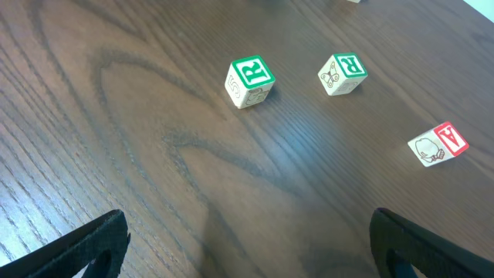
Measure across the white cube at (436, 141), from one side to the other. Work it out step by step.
Real span ≈ 3.0 cm
Opposite edges: (431, 130), (446, 159)
Span in pixels = √((446 − 431)² + (159 − 130)²) = 33 px
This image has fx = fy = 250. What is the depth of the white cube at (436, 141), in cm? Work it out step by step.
Depth = focal length × real span ÷ span in pixels = 250 × 3.0 ÷ 33 = 22.7 cm
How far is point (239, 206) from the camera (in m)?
0.186
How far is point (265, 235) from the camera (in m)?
0.181
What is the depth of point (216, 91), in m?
0.225
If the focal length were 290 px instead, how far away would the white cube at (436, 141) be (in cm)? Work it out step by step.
Depth = focal length × real span ÷ span in pixels = 290 × 3.0 ÷ 33 = 26.4 cm
